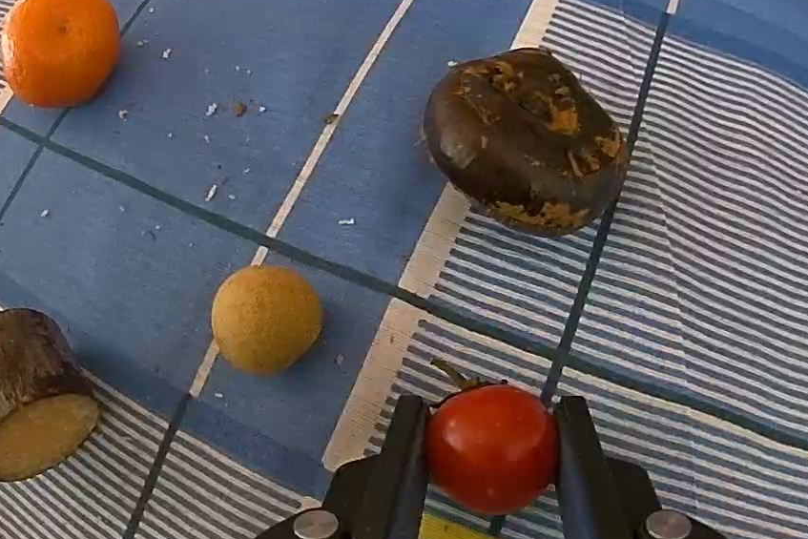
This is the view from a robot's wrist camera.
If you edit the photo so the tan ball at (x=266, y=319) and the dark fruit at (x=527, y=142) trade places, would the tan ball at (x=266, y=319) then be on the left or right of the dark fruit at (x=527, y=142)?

Right

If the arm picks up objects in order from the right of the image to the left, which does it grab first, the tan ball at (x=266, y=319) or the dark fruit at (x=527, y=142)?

The dark fruit

